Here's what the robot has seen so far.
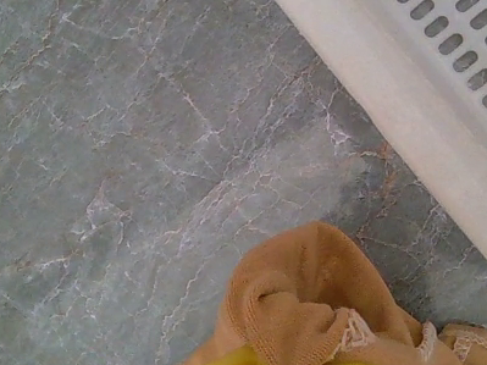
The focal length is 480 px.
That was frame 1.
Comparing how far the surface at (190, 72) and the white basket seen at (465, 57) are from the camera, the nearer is the white basket seen at (465, 57).
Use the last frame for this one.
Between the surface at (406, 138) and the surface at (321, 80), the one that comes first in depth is the surface at (406, 138).
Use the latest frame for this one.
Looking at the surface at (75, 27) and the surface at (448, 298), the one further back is the surface at (75, 27).
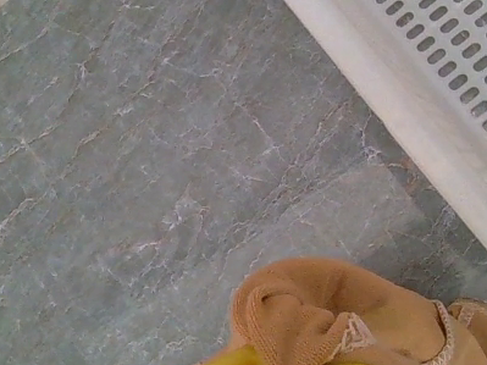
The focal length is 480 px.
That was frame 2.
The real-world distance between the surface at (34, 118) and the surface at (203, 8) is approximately 5.7 inches.
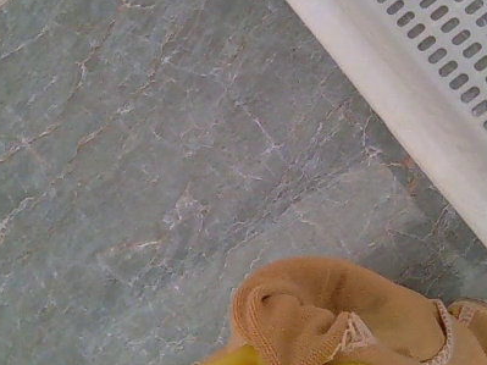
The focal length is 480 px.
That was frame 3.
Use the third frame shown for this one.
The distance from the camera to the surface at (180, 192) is 12.1 inches.
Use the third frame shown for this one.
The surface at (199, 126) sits 12.1 inches from the camera.
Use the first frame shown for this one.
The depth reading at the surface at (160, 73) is 9.1 inches.
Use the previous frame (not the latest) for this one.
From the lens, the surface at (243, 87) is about 11.8 inches away.
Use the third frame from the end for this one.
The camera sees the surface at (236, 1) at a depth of 8.7 inches.
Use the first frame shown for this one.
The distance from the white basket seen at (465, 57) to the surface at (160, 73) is 5.4 inches.
